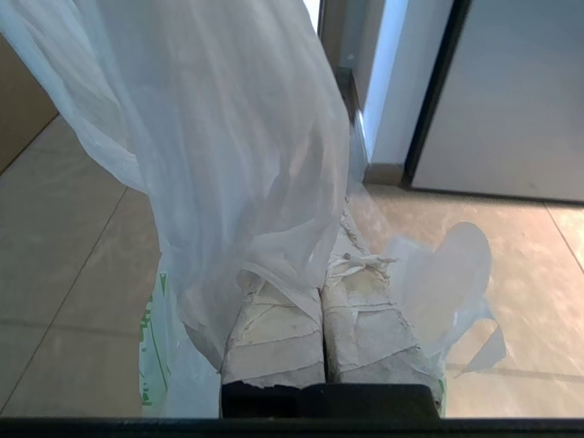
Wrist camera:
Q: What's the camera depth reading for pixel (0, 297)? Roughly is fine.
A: 83 cm
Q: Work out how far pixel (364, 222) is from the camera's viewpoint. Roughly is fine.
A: 107 cm
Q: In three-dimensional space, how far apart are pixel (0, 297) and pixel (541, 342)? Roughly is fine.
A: 116 cm
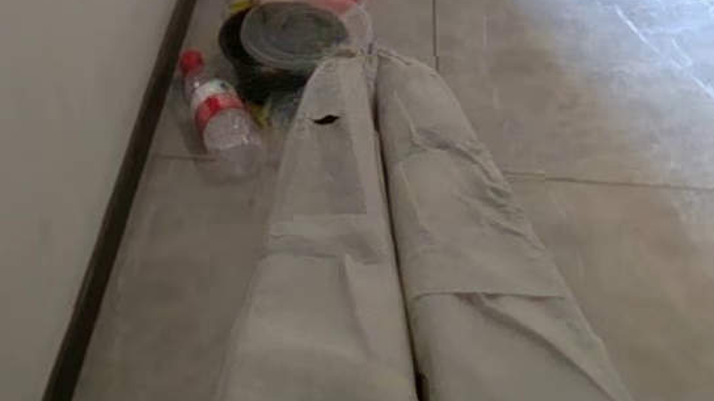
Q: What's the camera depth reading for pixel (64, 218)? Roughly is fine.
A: 80 cm
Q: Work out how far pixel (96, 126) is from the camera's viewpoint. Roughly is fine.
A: 86 cm
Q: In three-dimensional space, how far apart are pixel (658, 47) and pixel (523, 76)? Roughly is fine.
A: 21 cm
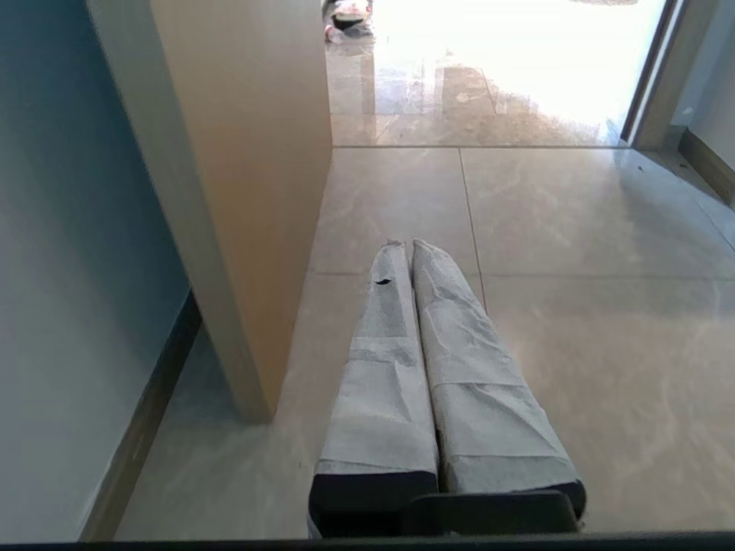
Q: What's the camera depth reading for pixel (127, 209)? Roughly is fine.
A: 77 cm
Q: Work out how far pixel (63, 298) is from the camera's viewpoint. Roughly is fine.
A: 62 cm
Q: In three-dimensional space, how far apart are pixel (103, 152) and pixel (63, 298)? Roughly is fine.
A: 22 cm
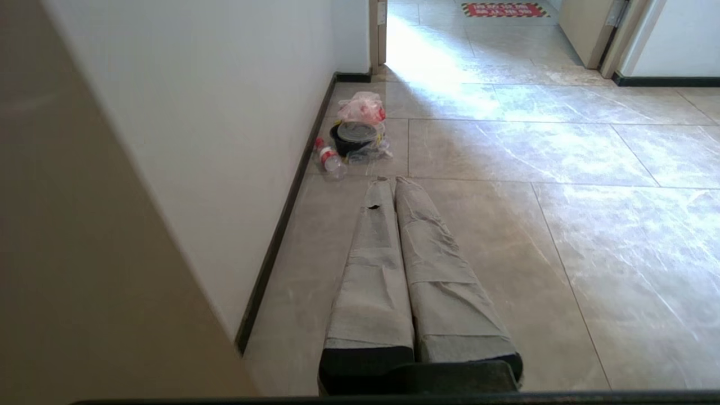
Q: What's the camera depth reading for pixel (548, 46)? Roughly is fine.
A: 213 cm
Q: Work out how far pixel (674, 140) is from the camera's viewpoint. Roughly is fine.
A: 136 cm
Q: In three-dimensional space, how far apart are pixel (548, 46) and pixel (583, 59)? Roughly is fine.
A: 29 cm
